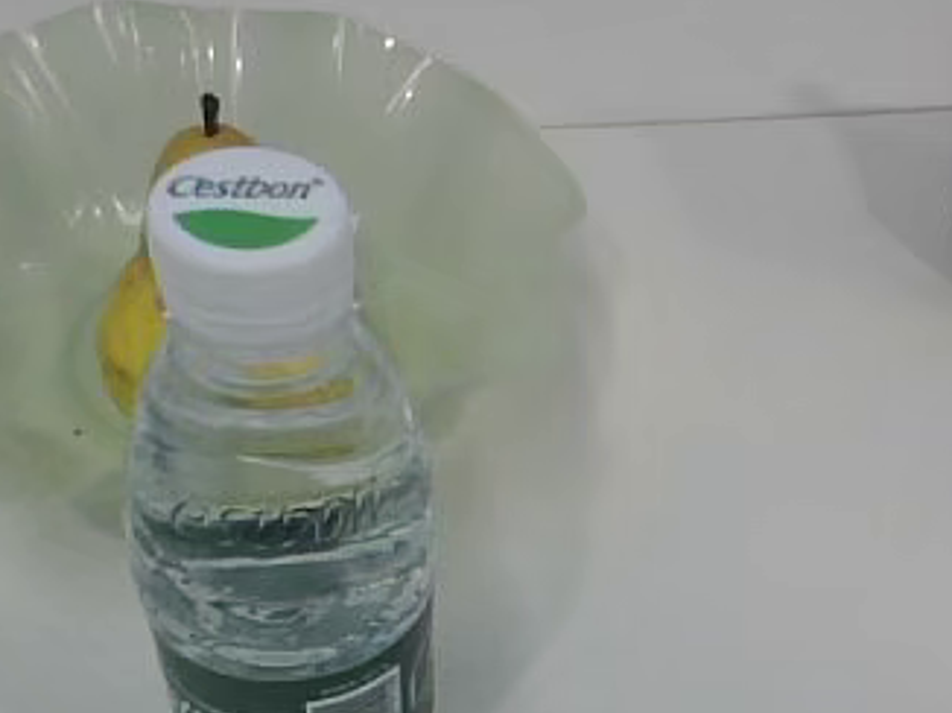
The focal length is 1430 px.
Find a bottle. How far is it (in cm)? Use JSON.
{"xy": [281, 480], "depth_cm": 25.6}
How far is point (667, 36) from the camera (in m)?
0.60
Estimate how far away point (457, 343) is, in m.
0.45
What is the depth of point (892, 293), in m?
0.52
